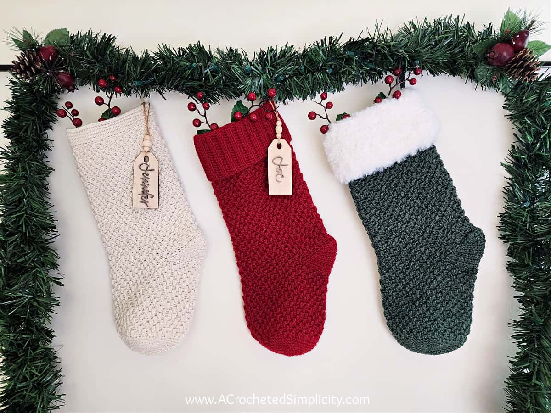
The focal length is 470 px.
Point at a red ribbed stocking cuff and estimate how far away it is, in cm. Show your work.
Location: (236, 145)
Edge pixels: (201, 163), (283, 122)
Apparent span = √((283 - 201)² + (163 - 122)²) = 92 px
Actual span ≈ 16.1 cm
Distance = focal length · actual span / apparent span = 470 · 16.1 / 92 = 82.3 cm
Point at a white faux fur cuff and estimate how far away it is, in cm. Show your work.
Location: (379, 136)
Edge pixels: (328, 159), (432, 112)
Apparent span = √((432 - 328)² + (159 - 112)²) = 114 px
Actual span ≈ 19.9 cm
Distance = focal length · actual span / apparent span = 470 · 19.9 / 114 = 82.0 cm
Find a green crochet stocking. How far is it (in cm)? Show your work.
Location: (410, 222)
Edge pixels: (375, 105), (450, 350)
Apparent span = √((450 - 375)² + (350 - 105)²) = 256 px
Actual span ≈ 45.4 cm
Distance = focal length · actual span / apparent span = 470 · 45.4 / 256 = 83.4 cm
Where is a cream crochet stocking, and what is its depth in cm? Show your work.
Location: (142, 234)
Edge pixels: (111, 119), (171, 346)
Apparent span = √((171 - 111)² + (346 - 119)²) = 235 px
Actual span ≈ 42.8 cm
Distance = focal length · actual span / apparent span = 470 · 42.8 / 235 = 85.6 cm
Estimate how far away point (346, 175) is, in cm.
82.7
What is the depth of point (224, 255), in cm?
88.5
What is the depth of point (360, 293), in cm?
87.6
